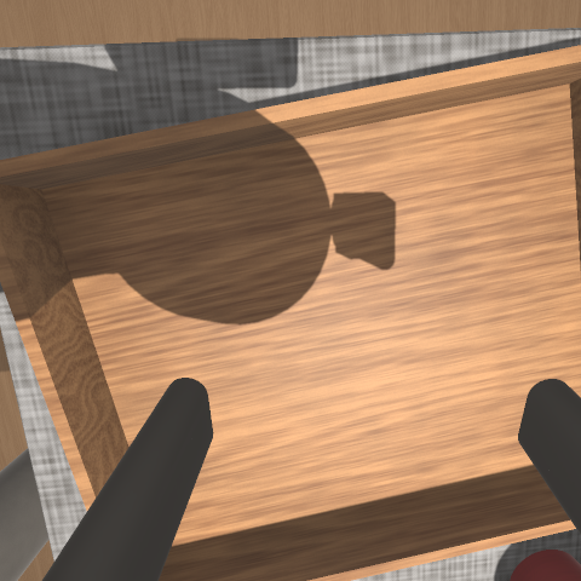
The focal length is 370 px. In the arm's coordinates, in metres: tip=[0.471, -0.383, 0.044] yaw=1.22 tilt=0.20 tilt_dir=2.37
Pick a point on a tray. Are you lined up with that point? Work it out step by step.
Tray: pixel (347, 304)
Going straight down, the gripper lands at: (325, 308)
Gap right in the image ≈ 0.012 m
Gap up in the image ≈ 0.001 m
Image right, in the arm's axes = (cos(yaw), sin(yaw)) = (cos(1.22), sin(1.22)) = (0.344, 0.939)
Image up, in the arm's axes = (-sin(yaw), cos(yaw)) = (-0.939, 0.344)
Move = gap right × image right + gap up × image up = 0.012 × (0.344, 0.939) + 0.001 × (-0.939, 0.344) = (0.003, 0.012) m
New position = tip + move = (0.471, -0.383) + (0.003, 0.012) = (0.474, -0.371) m
Length of the move = √(0.003² + 0.012²) = 0.012 m
Lined up (within 0.02 m)? 0.012 < 0.02, so yes
